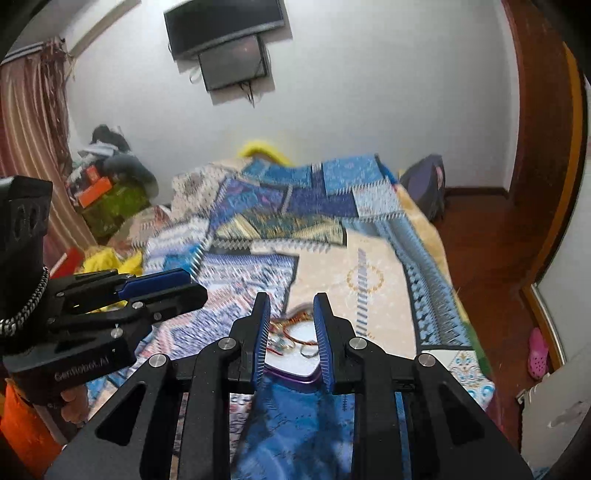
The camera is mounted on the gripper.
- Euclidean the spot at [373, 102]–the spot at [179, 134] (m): 1.30
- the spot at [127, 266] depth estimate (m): 0.59
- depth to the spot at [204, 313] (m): 0.31
